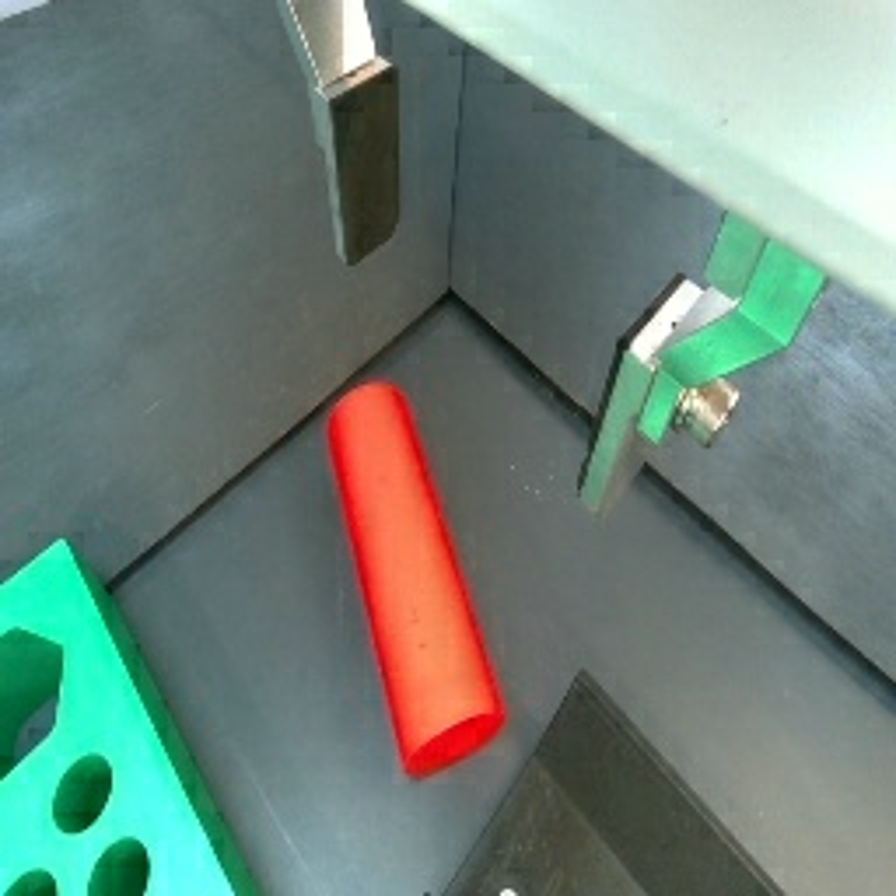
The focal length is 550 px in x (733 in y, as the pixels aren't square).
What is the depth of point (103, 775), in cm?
23.3
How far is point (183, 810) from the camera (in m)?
0.210
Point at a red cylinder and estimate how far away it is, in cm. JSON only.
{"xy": [418, 579], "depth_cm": 25.9}
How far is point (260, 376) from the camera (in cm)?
33.8
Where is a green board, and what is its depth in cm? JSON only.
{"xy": [89, 754], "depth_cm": 22.0}
